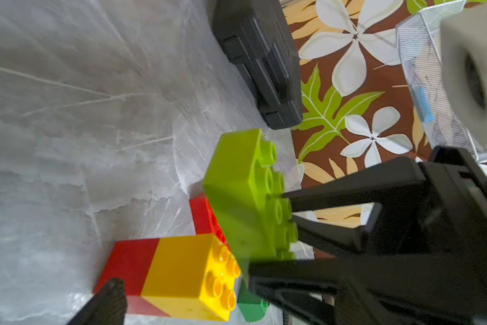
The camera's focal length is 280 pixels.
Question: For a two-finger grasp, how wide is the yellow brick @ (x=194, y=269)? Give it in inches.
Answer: My estimate is 1.8 inches.

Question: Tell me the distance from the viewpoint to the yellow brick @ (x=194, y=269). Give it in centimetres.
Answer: Roughly 14.4 centimetres from the viewpoint.

